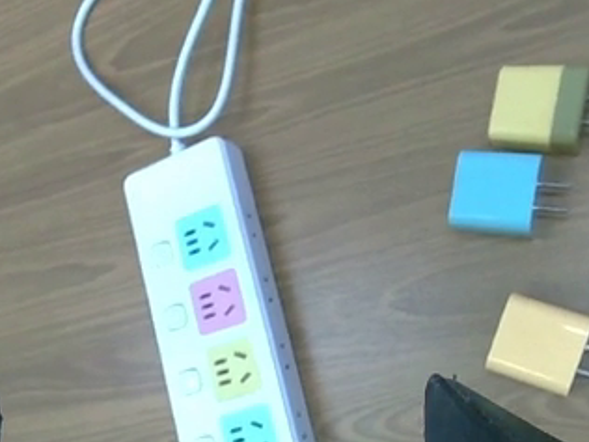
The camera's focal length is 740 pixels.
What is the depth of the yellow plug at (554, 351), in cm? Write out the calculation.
Physical size ≈ 3.9 cm
Edge pixels: (542, 387), (568, 311)
Apparent size = √((568 − 542)² + (387 − 311)²) = 80 px
Distance from the camera = focal length × physical size / apparent size = 740 × 3.9 / 80 = 36.1 cm
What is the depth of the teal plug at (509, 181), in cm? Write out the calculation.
Physical size ≈ 4.1 cm
Edge pixels: (505, 233), (512, 153)
Apparent size = √((512 − 505)² + (233 − 153)²) = 80 px
Distance from the camera = focal length × physical size / apparent size = 740 × 4.1 / 80 = 37.9 cm
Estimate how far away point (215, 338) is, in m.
0.445
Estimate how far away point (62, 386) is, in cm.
53.4
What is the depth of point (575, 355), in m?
0.355
